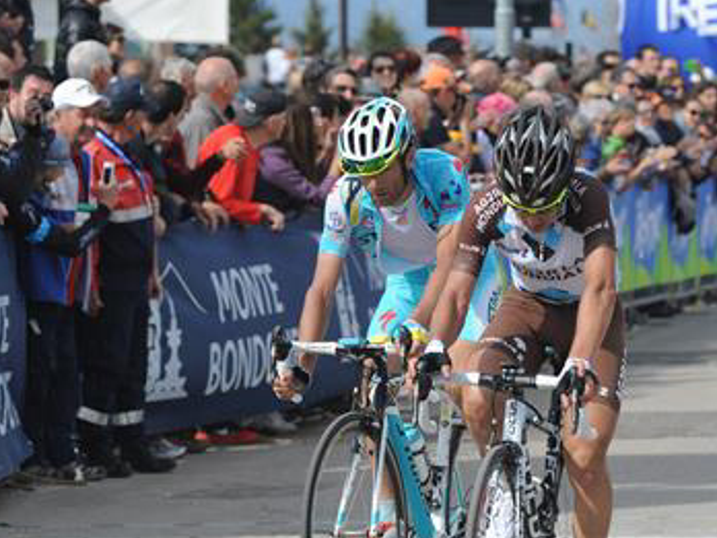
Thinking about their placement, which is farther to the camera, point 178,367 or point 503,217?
point 178,367

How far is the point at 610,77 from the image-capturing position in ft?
89.5

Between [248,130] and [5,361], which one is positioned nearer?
[5,361]

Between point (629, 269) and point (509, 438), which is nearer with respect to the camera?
point (509, 438)

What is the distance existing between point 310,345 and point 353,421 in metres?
0.29

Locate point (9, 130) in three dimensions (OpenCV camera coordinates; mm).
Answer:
(-1842, -728, 13544)

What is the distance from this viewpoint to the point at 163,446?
14.9 m

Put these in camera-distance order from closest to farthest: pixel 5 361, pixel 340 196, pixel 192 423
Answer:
1. pixel 340 196
2. pixel 5 361
3. pixel 192 423

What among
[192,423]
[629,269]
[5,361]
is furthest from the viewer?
[629,269]

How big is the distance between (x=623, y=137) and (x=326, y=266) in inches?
590

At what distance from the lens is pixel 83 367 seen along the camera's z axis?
45.5ft

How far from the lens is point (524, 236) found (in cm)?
858

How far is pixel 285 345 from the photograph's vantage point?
28.1 ft

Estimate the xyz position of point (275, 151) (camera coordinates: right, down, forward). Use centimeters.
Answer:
(-53, -74, 1622)

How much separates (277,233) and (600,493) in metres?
8.47

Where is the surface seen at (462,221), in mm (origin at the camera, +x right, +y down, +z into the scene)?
(345, -157, 8536)

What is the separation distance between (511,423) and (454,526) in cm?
88

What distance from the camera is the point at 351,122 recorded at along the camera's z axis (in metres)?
9.02

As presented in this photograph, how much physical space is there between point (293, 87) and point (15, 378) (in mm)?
11357

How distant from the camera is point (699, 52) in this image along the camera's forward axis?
130ft

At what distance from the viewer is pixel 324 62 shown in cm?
2099

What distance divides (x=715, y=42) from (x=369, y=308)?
22625 mm

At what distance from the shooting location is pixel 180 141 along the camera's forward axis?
15311 millimetres
